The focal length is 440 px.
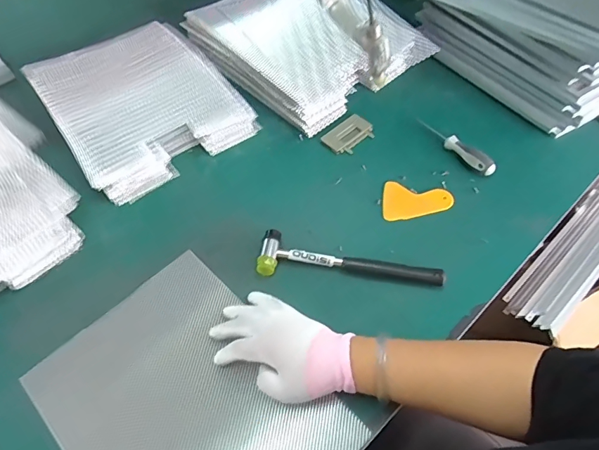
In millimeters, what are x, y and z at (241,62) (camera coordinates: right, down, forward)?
(-97, -273, 732)

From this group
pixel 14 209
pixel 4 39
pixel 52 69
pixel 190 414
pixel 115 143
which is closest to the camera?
pixel 190 414

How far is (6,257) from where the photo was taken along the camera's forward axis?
0.560 m

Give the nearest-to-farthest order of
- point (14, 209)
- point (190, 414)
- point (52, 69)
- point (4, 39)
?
point (190, 414) → point (14, 209) → point (52, 69) → point (4, 39)

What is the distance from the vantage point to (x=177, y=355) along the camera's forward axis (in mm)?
538

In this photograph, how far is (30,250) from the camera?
572 millimetres

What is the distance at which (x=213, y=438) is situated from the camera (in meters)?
0.492

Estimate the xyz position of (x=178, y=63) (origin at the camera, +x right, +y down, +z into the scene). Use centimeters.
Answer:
(-20.8, -27.8, 75.2)

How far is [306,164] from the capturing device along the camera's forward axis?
70.8 cm

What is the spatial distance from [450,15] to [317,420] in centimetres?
68.2

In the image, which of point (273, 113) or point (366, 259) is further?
point (273, 113)

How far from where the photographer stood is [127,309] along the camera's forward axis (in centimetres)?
56.0

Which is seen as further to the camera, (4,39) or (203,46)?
(4,39)

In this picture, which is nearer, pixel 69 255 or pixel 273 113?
pixel 69 255

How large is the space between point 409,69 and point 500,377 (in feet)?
1.915

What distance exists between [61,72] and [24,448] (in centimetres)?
56.8

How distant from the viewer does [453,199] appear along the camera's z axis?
0.657m

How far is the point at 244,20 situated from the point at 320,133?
0.256 m

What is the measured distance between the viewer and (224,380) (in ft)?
1.710

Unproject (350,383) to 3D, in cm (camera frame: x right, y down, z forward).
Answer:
(5.4, 16.8, 46.4)

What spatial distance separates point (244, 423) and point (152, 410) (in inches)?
4.30

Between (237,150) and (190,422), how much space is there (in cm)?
41.0

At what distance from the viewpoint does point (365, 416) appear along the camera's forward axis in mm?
487
